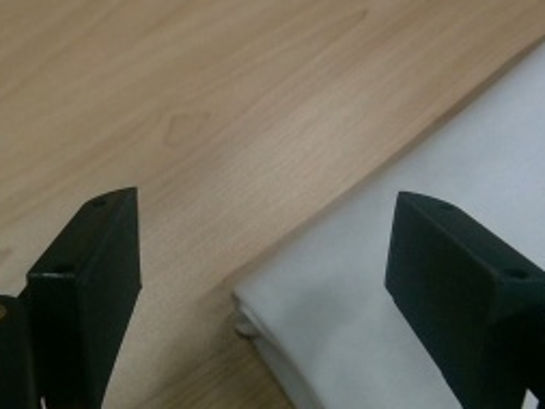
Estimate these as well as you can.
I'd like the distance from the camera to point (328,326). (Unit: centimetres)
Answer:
around 12.7 centimetres
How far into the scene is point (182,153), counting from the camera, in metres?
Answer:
around 0.166 metres
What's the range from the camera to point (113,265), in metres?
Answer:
around 0.079 metres
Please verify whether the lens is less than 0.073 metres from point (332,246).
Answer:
no
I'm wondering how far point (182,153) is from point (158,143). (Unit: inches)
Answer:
around 0.4 inches
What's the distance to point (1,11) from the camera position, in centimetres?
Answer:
around 18.7 centimetres
